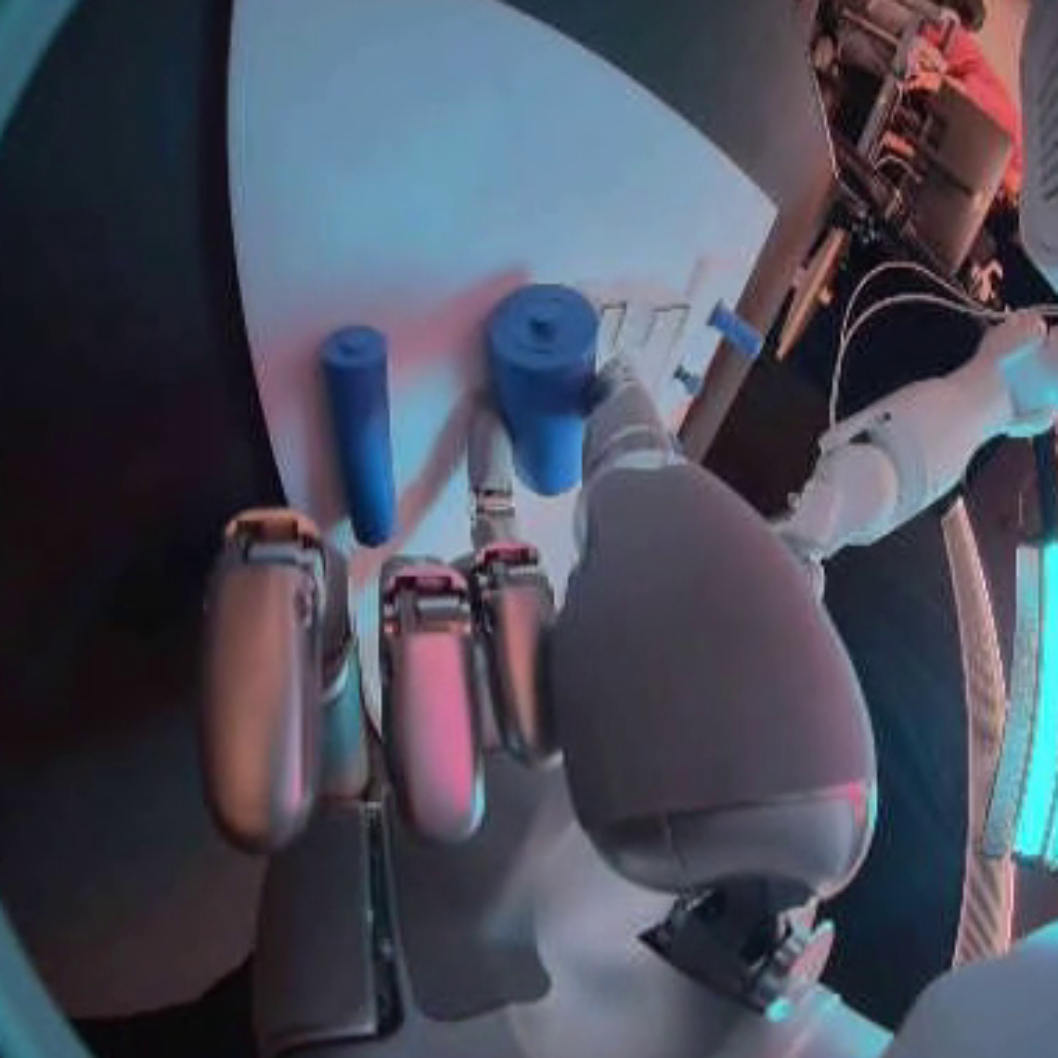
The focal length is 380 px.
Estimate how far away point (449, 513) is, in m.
0.154
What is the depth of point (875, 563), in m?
1.469
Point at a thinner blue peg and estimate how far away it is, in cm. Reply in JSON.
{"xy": [357, 424], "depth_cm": 7.6}
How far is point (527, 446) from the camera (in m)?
0.131
